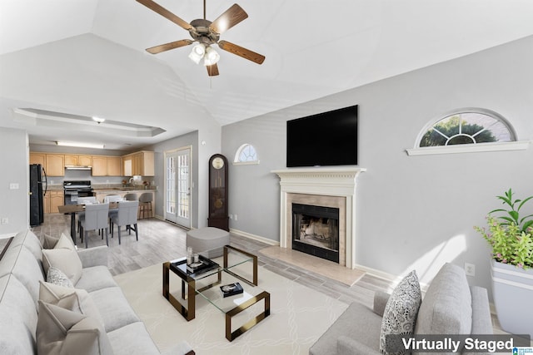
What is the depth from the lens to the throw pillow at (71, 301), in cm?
118.9
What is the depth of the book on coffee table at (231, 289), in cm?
214.3
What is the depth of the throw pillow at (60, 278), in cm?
152.9
